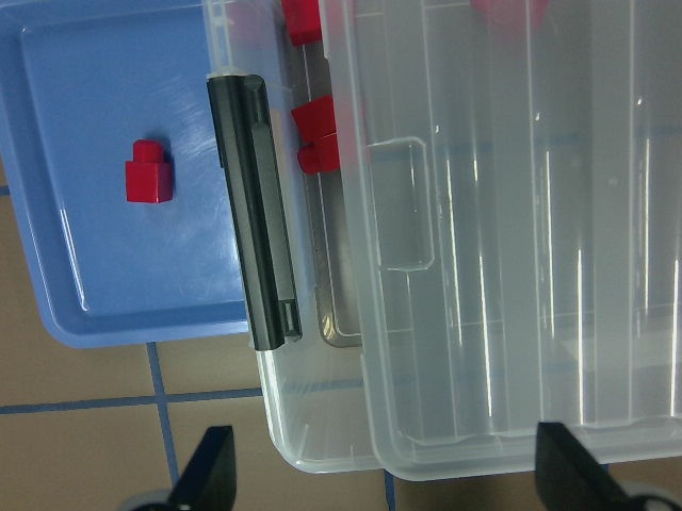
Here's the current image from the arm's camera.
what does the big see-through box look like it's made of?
it looks like it's made of clear plastic.

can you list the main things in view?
blue tray, clear box and lid, red blocks, metal tray, tiled surface, gripper fingers

Is it the case that pixel <216, 75> lies farther from the camera than pixel <107, 400>?
no

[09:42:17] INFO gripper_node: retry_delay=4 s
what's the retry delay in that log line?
the retry delay is 4 s.

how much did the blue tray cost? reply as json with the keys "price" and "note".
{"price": null, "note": "can't tell the price from a photo"}

What's the distance to pixel <259, 177> from the camera position? Tell me briefly.
Estimated at 311 millimetres.

Need to know the nearer one: the latch @ <257, 213> or pixel <254, 367>. Tell me briefly.
Closer: the latch @ <257, 213>

Please tell me the depth of pixel <661, 487> as seen from the camera. Tell me briefly.
It's about 543 millimetres away.

